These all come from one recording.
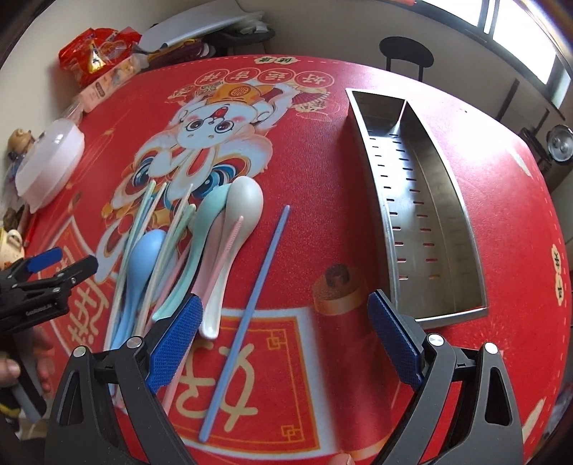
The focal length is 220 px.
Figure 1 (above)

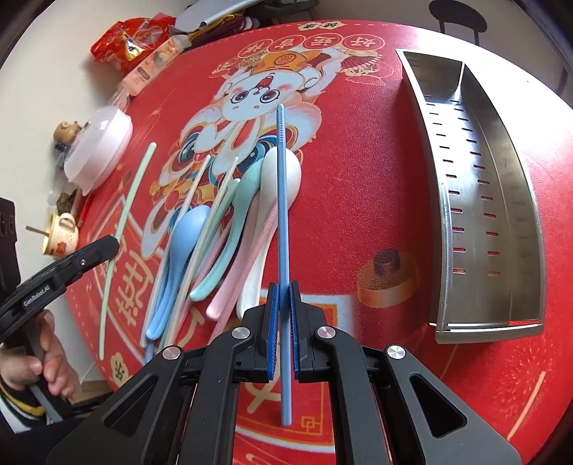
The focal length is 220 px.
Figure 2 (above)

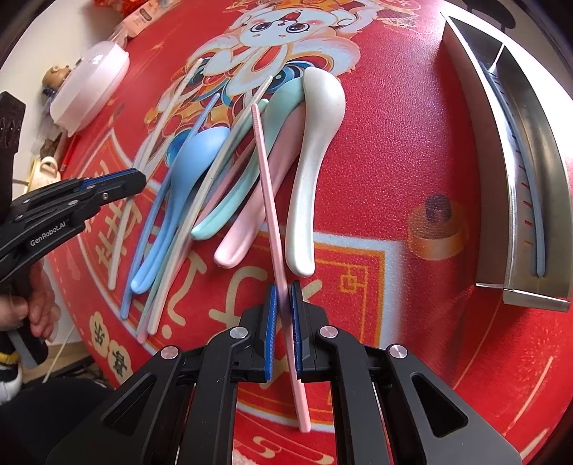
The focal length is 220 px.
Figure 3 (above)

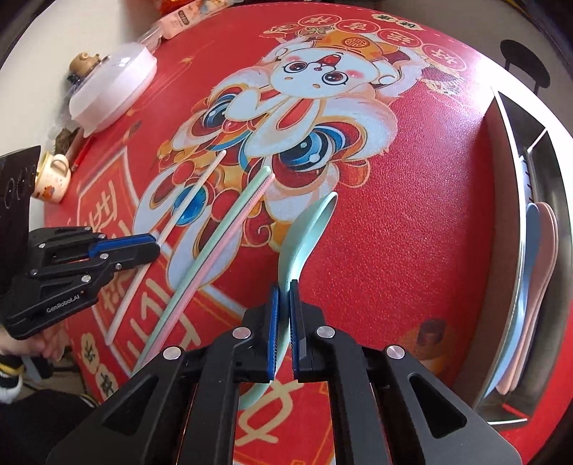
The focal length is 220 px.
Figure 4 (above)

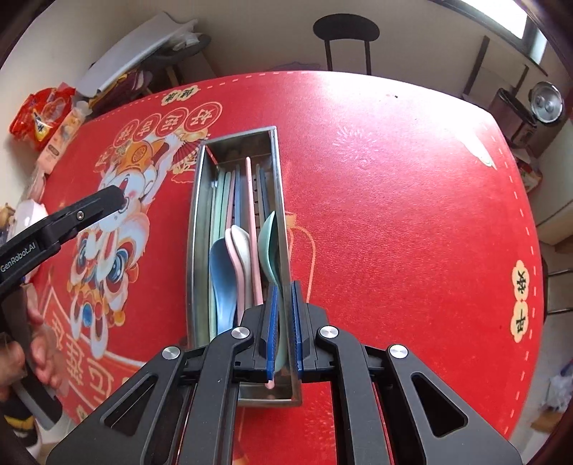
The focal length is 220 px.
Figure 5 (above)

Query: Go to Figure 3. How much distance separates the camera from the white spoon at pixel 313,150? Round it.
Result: It's 0.12 m away.
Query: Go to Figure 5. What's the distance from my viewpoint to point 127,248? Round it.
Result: 0.26 m or so.
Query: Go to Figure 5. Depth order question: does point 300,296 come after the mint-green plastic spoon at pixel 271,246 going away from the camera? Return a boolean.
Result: False
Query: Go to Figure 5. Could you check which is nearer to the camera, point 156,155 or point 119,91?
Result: Going with point 156,155.
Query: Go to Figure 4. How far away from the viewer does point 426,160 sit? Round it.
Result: About 0.14 m.
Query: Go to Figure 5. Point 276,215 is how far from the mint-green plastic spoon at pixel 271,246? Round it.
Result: Looks like 0.03 m.
